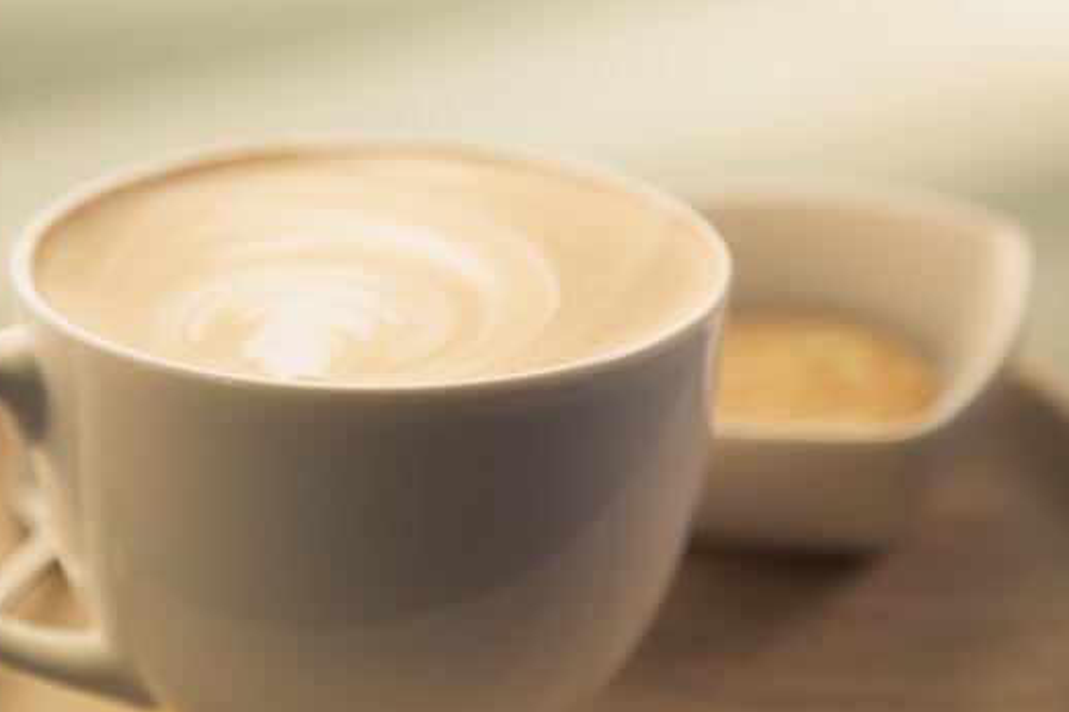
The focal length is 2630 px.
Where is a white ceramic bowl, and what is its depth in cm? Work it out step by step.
Position in the image: (875, 284)
Edges: (809, 546), (903, 189)
Apparent span = √((903 - 809)² + (546 - 189)²) = 369 px
Physical span ≈ 6.2 cm
Distance from the camera = focal length · physical span / apparent span = 2630 · 6.2 / 369 = 44.2 cm
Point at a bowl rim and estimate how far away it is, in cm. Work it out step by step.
Position in the image: (903, 210)
Edges: (690, 177), (1002, 370)
Apparent span = √((1002 - 690)² + (370 - 177)²) = 367 px
Physical span ≈ 6.3 cm
Distance from the camera = focal length · physical span / apparent span = 2630 · 6.3 / 367 = 45.1 cm
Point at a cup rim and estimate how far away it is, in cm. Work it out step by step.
Position in the image: (349, 146)
Edges: (17, 245), (731, 269)
Apparent span = √((731 - 17)² + (269 - 245)²) = 714 px
Physical span ≈ 9.5 cm
Distance from the camera = focal length · physical span / apparent span = 2630 · 9.5 / 714 = 35.0 cm
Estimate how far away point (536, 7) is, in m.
0.617
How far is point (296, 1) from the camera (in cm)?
59.9
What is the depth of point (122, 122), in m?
0.572
